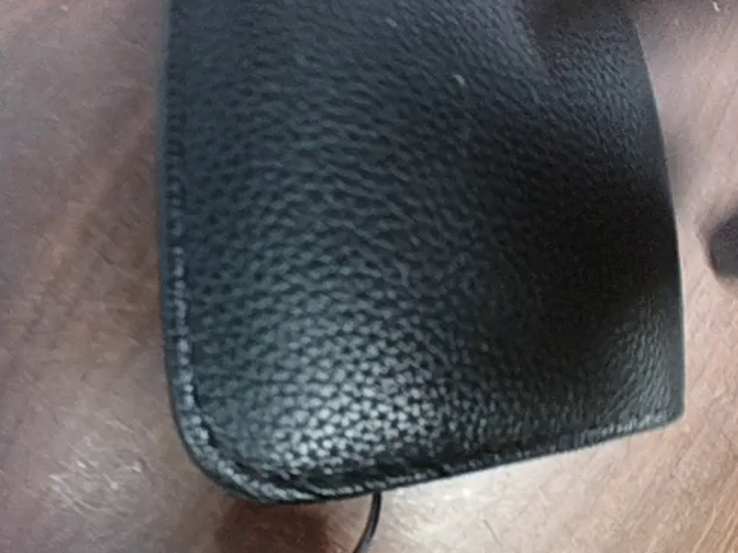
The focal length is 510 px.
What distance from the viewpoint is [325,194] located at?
97 millimetres

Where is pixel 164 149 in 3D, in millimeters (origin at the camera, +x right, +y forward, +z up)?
(-39, 92, 25)

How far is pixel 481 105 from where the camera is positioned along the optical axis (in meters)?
0.106

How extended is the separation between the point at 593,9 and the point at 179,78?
106 millimetres

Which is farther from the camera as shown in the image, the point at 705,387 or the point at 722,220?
the point at 705,387

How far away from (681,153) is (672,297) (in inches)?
1.72

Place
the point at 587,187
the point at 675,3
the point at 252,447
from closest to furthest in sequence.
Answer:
1. the point at 252,447
2. the point at 587,187
3. the point at 675,3

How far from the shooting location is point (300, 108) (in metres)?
0.097

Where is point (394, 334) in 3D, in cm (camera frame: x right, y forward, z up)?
(0.5, 9.6, -1.1)

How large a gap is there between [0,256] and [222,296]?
0.054 meters

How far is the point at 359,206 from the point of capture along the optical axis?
9.7 cm

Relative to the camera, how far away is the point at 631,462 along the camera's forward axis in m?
0.118

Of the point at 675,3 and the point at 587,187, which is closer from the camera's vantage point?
the point at 587,187

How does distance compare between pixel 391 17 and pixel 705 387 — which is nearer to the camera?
pixel 391 17

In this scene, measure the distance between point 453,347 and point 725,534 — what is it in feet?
0.412

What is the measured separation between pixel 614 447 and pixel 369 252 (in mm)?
83

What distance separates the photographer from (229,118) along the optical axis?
95 mm

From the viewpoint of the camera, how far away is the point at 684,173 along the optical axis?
5.03 inches

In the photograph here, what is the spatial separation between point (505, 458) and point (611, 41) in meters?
0.111

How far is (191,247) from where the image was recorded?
9.1cm

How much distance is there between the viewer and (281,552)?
0.099m

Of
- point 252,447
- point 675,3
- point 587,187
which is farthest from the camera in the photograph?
point 675,3

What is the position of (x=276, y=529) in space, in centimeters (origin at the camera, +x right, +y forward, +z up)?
(-2.0, 10.0, -5.5)
